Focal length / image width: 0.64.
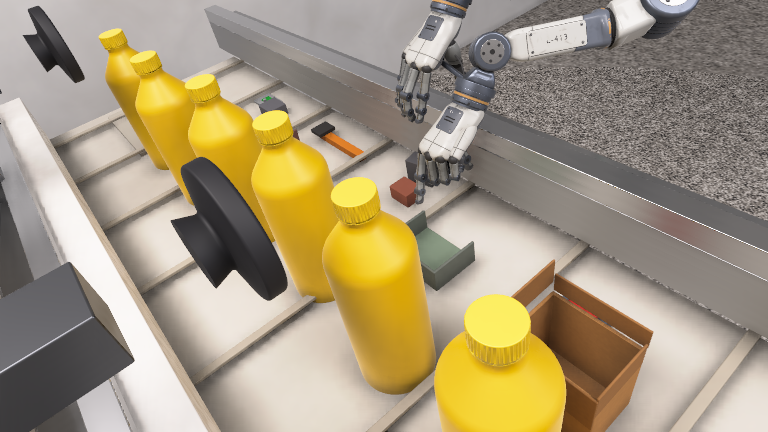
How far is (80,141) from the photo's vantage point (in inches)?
54.57

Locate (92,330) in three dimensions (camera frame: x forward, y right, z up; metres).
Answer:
(0.357, -0.208, -0.082)

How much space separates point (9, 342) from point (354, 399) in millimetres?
431

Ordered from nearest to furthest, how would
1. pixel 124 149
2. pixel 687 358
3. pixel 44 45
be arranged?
pixel 687 358, pixel 44 45, pixel 124 149

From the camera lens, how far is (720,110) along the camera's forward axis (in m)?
2.361

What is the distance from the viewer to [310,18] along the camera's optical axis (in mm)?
2517

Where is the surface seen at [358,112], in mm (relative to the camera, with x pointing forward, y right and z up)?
(1145, -58, 237)

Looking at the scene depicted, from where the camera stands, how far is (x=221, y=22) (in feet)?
5.007

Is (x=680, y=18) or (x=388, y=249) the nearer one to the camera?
(x=388, y=249)

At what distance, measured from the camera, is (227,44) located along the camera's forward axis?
1590mm

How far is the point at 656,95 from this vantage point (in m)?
2.538

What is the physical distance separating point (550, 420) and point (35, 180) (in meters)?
1.047

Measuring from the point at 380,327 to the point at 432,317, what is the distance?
20.4 centimetres

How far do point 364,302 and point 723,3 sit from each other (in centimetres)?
369.5

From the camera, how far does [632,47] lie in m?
2.940

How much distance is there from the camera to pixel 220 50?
90.57 inches

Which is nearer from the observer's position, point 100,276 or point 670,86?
point 100,276

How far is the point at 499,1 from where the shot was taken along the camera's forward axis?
3338mm

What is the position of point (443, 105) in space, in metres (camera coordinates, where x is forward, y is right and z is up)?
(0.911, 0.109, 0.202)

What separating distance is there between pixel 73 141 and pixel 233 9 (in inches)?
44.96

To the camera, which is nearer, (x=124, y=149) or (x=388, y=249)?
(x=388, y=249)

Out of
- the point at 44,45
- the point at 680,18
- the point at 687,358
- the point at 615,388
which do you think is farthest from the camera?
the point at 44,45

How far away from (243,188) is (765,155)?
2219mm
